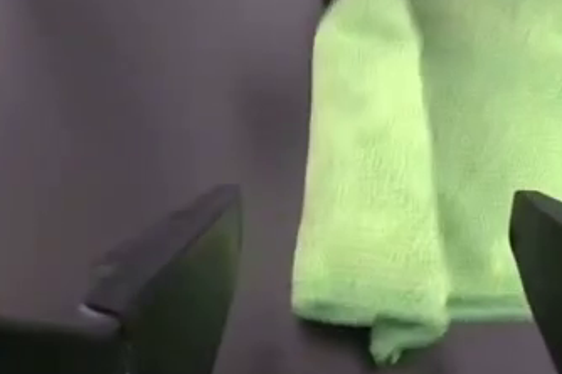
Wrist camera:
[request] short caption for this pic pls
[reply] Folded green cloth between gripper fingers
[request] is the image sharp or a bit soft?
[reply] A bit soft and blurry
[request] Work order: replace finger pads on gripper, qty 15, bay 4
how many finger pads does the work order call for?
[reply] 15 finger pads
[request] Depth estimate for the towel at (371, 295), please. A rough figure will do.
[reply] 0.15 m
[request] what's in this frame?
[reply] A light green cloth, partly folded over, lies on a dark grey surface between two black gripper fingers.
